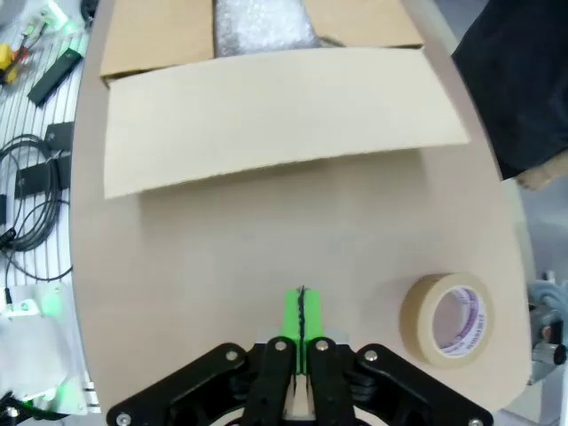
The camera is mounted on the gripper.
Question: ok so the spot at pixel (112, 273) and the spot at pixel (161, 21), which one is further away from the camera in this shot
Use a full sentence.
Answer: Of the pair the spot at pixel (112, 273) and the spot at pixel (161, 21), the one farther out is the spot at pixel (112, 273).

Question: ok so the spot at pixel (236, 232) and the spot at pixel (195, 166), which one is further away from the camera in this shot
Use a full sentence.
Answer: Of the pair the spot at pixel (236, 232) and the spot at pixel (195, 166), the one farther out is the spot at pixel (236, 232).

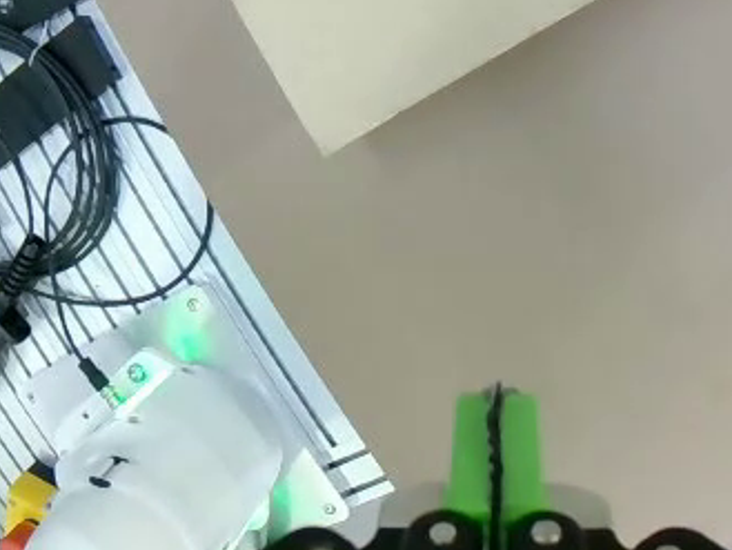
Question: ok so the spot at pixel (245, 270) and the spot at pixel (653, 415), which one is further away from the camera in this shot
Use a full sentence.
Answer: Of the pair the spot at pixel (245, 270) and the spot at pixel (653, 415), the one farther out is the spot at pixel (245, 270).

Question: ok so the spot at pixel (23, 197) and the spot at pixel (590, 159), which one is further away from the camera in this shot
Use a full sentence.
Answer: Of the pair the spot at pixel (23, 197) and the spot at pixel (590, 159), the one farther out is the spot at pixel (23, 197).

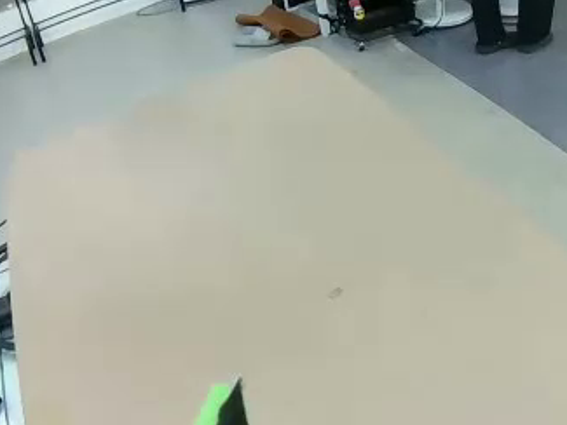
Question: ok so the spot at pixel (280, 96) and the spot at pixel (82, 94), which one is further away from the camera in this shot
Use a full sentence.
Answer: Of the pair the spot at pixel (280, 96) and the spot at pixel (82, 94), the one farther out is the spot at pixel (82, 94).

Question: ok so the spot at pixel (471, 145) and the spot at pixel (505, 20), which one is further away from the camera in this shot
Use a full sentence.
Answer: Of the pair the spot at pixel (471, 145) and the spot at pixel (505, 20), the one farther out is the spot at pixel (505, 20).

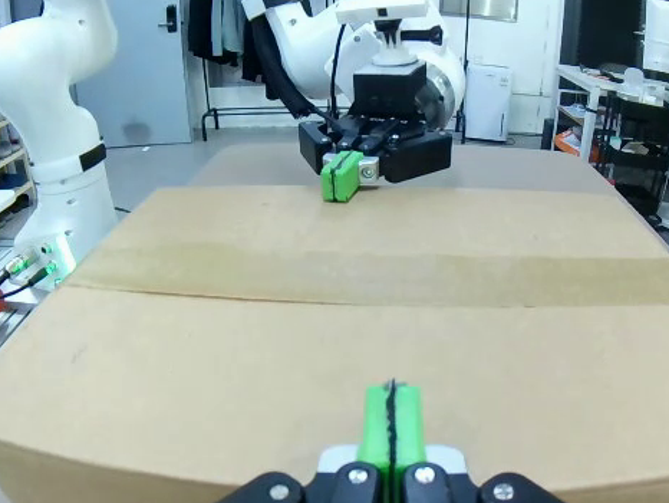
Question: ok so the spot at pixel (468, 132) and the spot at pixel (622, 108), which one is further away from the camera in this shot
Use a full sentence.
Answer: Of the pair the spot at pixel (468, 132) and the spot at pixel (622, 108), the one farther out is the spot at pixel (468, 132).

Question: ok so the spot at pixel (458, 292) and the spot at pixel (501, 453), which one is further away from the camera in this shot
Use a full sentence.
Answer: Of the pair the spot at pixel (458, 292) and the spot at pixel (501, 453), the one farther out is the spot at pixel (458, 292).

